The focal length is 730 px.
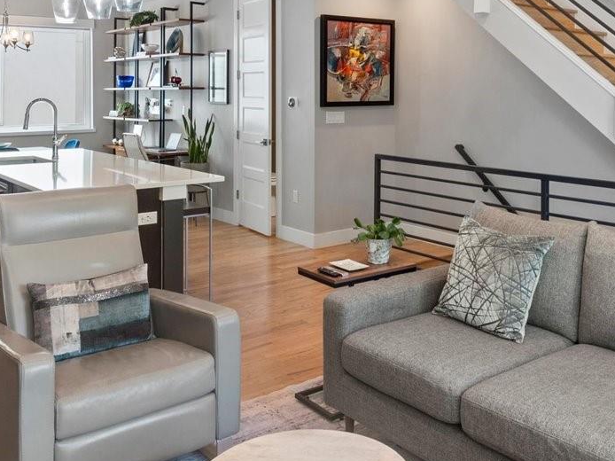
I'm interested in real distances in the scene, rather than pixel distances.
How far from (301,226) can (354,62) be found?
1571 millimetres

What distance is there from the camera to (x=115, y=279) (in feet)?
10.1

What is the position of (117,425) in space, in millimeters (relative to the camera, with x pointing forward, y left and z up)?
(2710, 610, -626)

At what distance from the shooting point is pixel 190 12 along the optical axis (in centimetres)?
802

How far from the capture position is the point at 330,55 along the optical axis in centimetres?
642

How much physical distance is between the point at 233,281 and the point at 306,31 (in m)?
2.31

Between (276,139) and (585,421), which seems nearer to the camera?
(585,421)

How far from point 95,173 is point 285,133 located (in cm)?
234

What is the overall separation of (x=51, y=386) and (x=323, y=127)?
4.35 metres

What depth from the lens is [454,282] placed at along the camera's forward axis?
118 inches

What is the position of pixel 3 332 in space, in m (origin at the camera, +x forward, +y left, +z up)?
(2.81, 1.03, -0.33)

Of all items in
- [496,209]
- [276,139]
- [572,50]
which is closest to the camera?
[496,209]

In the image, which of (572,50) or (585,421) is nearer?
(585,421)

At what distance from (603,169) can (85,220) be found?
373 cm

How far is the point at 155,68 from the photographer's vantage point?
29.7ft

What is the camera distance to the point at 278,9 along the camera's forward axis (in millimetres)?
6810

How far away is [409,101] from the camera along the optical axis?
6926mm

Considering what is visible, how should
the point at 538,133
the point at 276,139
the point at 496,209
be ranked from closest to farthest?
the point at 496,209 < the point at 538,133 < the point at 276,139

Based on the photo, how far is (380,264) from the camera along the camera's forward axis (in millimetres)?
3453

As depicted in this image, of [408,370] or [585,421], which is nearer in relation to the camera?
[585,421]

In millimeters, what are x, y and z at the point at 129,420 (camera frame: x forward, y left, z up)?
(2731, 575, -616)

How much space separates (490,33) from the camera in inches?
189

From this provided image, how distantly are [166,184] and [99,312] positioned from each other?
145 cm
